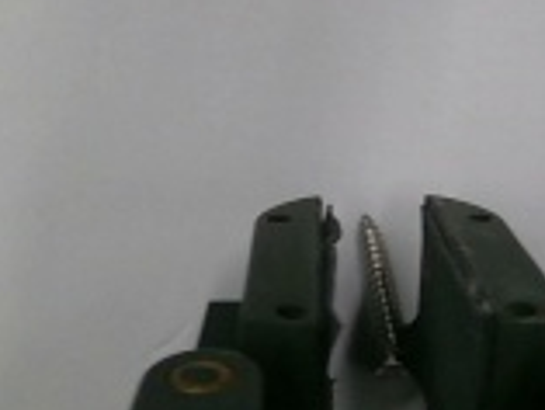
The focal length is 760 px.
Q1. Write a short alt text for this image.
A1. A pointed metal screw between the open dark jaws of a gripper.

Q2. From the camera's viewpoint, is the surface at (39, 36) closer in than the surface at (432, 352)?
A2. No

Q3. Give the depth of the surface at (498, 112) relative to the camera. Answer in cm.
A3. 12.0cm

Q4. If I'm looking through this camera, how far away is the small silver screw at pixel (380, 297)? Answer in cm.
A4. 10.7cm

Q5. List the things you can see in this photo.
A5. A silver screw, two dark gripper jaws and a plain light grey surface.

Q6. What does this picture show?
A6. A metal screw sits between the two dark jaws of a gripper, against a plain pale grey background.

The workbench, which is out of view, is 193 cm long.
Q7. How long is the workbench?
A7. 193 cm

